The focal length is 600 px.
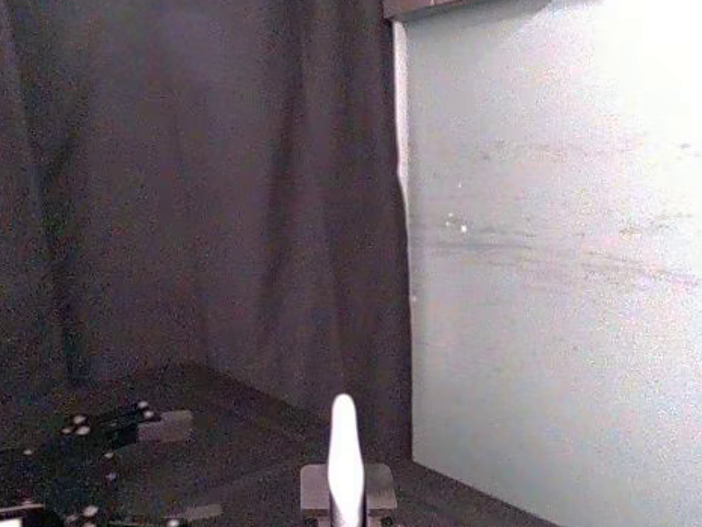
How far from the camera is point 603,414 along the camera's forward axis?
2.467 feet

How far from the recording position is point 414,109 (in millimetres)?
881

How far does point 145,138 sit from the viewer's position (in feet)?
2.48

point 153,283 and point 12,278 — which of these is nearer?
point 12,278

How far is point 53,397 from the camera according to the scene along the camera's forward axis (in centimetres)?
73.9

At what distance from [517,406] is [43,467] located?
25.85 inches

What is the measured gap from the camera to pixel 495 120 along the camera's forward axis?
794 millimetres

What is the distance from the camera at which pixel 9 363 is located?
712 millimetres

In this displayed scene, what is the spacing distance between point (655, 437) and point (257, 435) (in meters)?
0.46

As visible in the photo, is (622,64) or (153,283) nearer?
(622,64)

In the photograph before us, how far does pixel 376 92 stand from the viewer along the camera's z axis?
86.1 cm

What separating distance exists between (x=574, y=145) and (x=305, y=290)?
415mm

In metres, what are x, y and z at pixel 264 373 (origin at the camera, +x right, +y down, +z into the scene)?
(-0.131, 0.167, 0.897)

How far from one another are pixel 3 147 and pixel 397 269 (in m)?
0.54

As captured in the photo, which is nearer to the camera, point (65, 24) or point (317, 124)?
point (65, 24)

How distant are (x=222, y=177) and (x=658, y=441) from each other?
0.63m

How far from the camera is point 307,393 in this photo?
3.027 ft

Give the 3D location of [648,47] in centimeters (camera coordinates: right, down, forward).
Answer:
(31.6, -23.1, 65.5)

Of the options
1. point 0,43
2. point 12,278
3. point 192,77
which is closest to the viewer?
point 0,43

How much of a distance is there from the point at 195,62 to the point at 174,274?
0.946 ft

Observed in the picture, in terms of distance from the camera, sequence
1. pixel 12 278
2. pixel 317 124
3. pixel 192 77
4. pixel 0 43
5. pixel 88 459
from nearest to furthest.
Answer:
pixel 88 459 < pixel 0 43 < pixel 12 278 < pixel 192 77 < pixel 317 124

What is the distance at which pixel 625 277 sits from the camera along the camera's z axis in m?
0.71

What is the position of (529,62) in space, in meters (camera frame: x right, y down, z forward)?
(0.218, -0.248, 0.748)
